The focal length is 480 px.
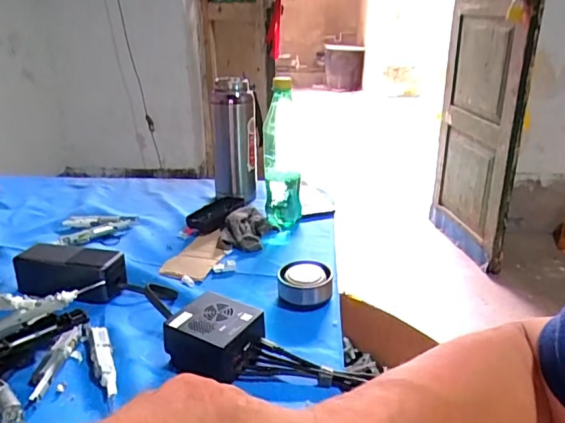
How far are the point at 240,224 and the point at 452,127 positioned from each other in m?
1.39

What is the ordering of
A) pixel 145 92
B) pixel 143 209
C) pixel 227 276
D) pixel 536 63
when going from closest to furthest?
1. pixel 227 276
2. pixel 143 209
3. pixel 536 63
4. pixel 145 92

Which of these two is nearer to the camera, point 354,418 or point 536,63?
point 354,418

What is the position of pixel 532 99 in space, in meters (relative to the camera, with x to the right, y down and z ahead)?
(0.853, -0.382, 1.648)

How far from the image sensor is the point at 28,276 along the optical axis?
59.9 cm

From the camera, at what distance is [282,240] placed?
746 millimetres

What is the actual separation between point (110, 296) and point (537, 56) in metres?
1.52

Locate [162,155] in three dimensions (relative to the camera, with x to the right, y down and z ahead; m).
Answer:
(-0.511, -0.238, 2.050)

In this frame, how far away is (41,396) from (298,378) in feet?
0.78

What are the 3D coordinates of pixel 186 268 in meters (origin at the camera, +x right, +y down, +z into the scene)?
(-0.132, 0.079, 0.664)

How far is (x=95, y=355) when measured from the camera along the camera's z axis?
19.05 inches

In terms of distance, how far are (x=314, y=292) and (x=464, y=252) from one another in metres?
1.47

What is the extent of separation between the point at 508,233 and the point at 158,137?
1478mm

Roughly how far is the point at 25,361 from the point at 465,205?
1.63 m

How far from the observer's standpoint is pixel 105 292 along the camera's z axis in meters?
0.58

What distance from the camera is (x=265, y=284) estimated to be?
2.061 ft

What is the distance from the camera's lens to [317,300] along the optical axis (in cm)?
56.8

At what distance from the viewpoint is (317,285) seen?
0.56 metres

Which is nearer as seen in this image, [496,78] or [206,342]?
[206,342]

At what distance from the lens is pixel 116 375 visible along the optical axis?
461 mm

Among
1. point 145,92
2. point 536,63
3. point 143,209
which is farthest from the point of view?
point 145,92

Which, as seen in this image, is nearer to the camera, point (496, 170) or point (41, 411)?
point (41, 411)

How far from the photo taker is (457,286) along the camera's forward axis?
1724 mm
